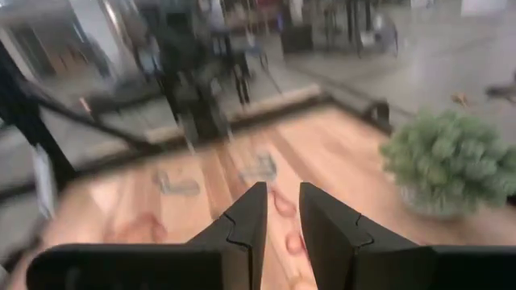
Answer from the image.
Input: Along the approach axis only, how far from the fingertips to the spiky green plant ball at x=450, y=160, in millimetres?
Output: 177
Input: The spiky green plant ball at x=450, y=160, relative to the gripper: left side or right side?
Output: right
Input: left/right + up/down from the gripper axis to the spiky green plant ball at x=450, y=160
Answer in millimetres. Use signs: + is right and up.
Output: [207, -63]
